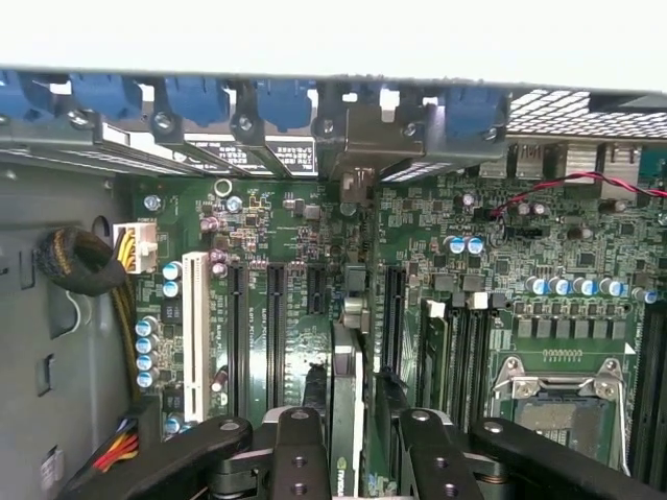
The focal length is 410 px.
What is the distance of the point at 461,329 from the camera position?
21.7cm

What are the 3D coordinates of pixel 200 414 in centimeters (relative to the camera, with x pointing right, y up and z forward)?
(-6.8, -8.4, 20.7)

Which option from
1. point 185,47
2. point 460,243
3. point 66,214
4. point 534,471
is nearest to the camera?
point 185,47

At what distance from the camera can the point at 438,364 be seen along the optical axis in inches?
7.57

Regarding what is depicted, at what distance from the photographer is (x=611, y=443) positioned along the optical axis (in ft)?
0.746

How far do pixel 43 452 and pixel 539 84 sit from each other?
7.88 inches

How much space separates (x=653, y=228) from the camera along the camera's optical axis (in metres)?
0.219

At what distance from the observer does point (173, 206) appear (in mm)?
209

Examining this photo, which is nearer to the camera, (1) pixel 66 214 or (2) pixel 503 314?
(1) pixel 66 214

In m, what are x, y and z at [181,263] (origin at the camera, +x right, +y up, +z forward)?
(-0.078, -0.007, 0.211)

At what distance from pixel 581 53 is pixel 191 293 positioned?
0.184 metres

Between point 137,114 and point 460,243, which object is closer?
point 137,114

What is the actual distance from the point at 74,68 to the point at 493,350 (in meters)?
0.219

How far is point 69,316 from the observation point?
170 millimetres

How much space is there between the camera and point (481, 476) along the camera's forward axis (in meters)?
0.093

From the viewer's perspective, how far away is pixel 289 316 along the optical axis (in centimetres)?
21.6

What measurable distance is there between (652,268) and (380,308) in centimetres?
15.0

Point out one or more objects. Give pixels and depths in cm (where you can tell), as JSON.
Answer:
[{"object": "gpu", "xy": [347, 396]}, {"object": "empty processor socket", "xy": [552, 391], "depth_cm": 22.4}, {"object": "blue slot clips", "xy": [196, 99], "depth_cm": 8.8}]
